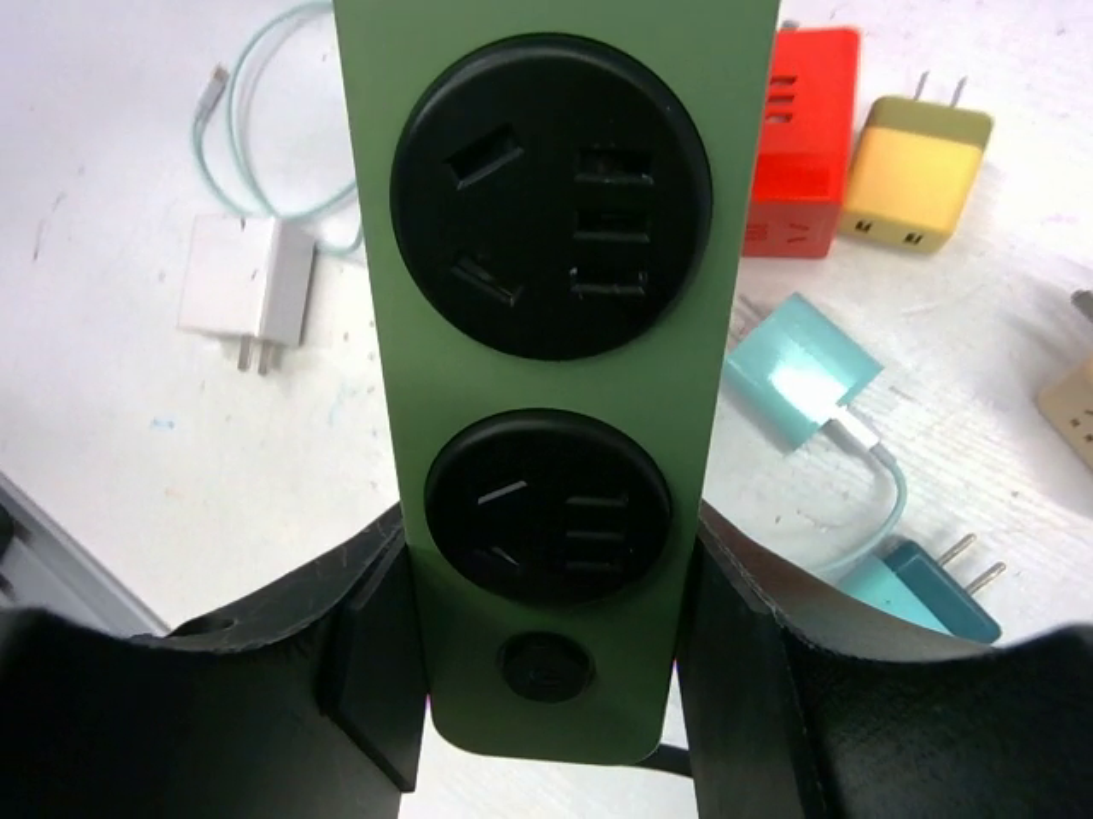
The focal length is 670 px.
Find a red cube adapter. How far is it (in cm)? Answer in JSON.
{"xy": [806, 135], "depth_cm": 21.2}
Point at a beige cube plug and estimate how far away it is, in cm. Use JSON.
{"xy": [1064, 401], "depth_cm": 23.2}
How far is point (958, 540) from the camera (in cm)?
24.3
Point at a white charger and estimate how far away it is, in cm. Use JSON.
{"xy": [248, 272], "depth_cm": 30.4}
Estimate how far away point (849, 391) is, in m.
0.232
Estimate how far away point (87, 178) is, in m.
0.379
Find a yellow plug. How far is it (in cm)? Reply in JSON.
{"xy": [919, 149], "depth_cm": 23.2}
